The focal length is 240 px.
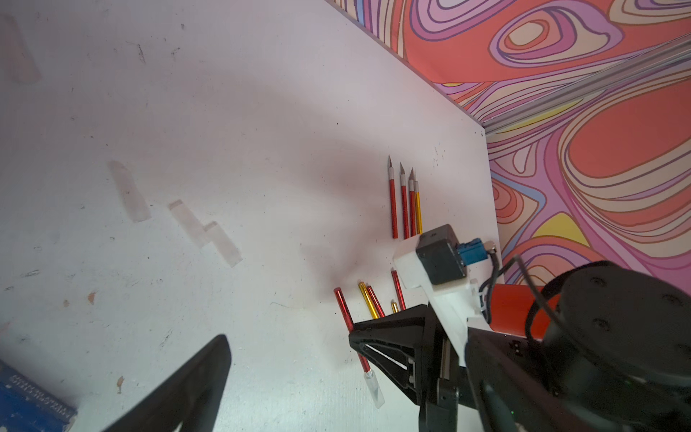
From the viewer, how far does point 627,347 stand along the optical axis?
0.417ft

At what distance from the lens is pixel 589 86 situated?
0.613 m

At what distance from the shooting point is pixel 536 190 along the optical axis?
681 millimetres

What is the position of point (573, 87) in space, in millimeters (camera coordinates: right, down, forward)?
(594, -306, 632)

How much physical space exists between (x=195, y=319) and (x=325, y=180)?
0.203 metres

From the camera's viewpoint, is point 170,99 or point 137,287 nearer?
point 137,287

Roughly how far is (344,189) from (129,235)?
9.32 inches

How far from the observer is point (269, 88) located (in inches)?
11.70

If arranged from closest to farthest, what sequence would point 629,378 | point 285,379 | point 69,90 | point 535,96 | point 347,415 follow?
point 629,378 → point 69,90 → point 285,379 → point 347,415 → point 535,96

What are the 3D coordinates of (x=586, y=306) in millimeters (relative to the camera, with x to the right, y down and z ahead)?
(146, 53, 146)

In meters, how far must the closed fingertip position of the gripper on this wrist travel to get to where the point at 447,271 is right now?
0.108

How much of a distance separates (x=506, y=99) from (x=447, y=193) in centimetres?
37.4

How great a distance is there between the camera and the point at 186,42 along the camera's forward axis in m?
0.244

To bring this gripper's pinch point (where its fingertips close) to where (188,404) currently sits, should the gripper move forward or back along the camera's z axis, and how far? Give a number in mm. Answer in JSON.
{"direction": "back", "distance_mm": 24}

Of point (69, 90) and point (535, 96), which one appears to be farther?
point (535, 96)

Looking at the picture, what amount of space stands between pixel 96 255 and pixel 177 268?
0.052 metres

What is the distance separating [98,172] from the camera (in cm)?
18.8

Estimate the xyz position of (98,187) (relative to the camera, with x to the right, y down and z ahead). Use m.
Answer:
(-0.192, -0.018, 0.187)

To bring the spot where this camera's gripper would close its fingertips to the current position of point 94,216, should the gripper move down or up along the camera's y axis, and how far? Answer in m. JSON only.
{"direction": "up", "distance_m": 0.047}

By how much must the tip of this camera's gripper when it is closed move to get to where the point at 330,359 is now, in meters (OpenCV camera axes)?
(-0.020, 0.115, 0.195)

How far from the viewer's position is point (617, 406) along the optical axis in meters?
0.137

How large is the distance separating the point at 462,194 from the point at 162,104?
579 millimetres

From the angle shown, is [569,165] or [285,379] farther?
[569,165]

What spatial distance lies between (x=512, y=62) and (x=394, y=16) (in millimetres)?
318

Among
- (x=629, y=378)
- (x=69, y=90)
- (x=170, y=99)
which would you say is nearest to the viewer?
(x=629, y=378)

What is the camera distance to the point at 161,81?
225 millimetres

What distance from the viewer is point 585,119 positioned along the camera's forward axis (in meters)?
0.620
